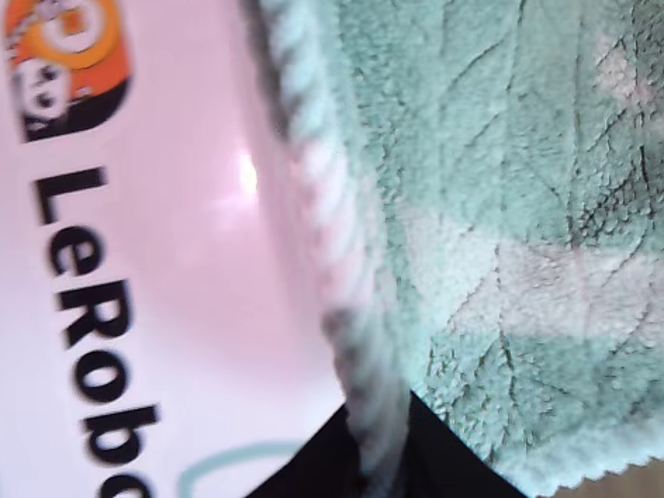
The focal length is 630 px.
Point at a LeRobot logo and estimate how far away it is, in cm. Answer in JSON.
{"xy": [65, 48], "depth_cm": 18.4}
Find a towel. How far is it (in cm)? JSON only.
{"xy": [576, 109], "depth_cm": 16.5}
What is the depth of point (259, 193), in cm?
18.2
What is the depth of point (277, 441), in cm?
18.3
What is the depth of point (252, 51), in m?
0.182
